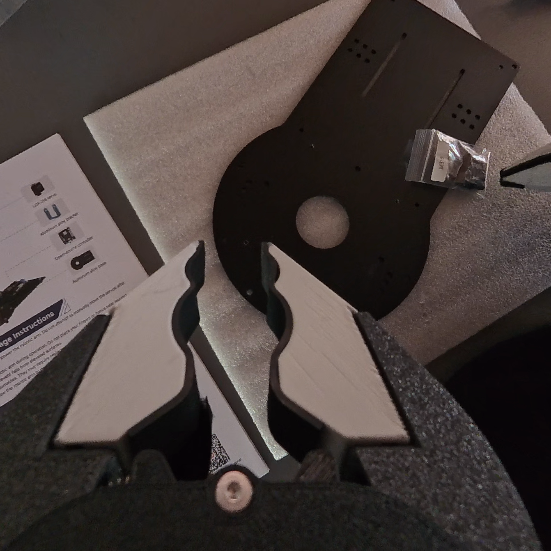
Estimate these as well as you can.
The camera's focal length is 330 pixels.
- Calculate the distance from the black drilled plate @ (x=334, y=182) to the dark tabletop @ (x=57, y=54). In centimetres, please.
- 23.5 cm
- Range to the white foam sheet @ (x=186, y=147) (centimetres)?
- 24.1 cm
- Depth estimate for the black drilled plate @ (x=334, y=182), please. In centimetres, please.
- 25.4 cm
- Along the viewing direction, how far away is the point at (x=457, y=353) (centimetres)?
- 25.4 cm
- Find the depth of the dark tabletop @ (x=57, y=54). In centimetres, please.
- 23.8 cm
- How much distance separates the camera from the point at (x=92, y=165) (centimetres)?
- 23.1 cm
